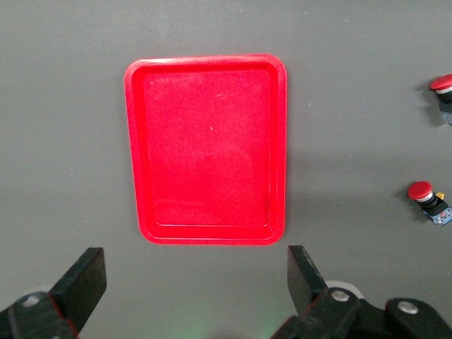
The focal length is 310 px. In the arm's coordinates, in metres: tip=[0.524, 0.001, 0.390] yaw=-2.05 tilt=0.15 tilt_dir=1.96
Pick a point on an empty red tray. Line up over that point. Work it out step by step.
Empty red tray: at (207, 149)
Going straight down, the gripper lands at: (232, 139)
Error right in the picture ≈ -0.046 m
Error up in the picture ≈ -0.020 m
Picture right, in the arm's axes = (cos(yaw), sin(yaw)) = (cos(-2.05), sin(-2.05)) = (-0.461, -0.887)
Picture up, in the arm's axes = (-sin(yaw), cos(yaw)) = (0.887, -0.461)
Move = error right × picture right + error up × picture up = -0.046 × (-0.461, -0.887) + (-0.020) × (0.887, -0.461) = (0.003, 0.050) m
New position = tip + move = (0.524, 0.001) + (0.003, 0.050) = (0.527, 0.051) m
Length of the move = √(0.003² + 0.050²) = 0.050 m
Lined up already (within 0.02 m)? 0.050 ≥ 0.02, so no
